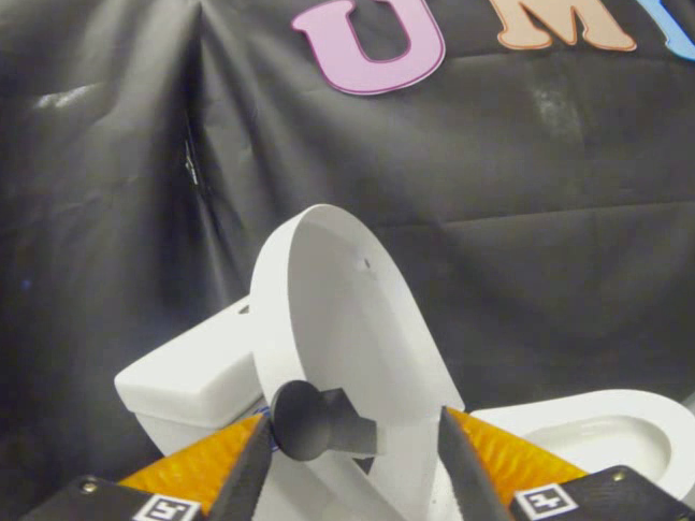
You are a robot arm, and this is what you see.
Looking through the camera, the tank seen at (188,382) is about 0.20 m away.
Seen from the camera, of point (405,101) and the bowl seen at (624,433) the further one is point (405,101).
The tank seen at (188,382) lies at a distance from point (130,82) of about 0.67 m.
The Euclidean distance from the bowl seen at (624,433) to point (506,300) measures 0.41 m.
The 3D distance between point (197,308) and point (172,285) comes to 0.08 m.
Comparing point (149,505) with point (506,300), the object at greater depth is point (506,300).
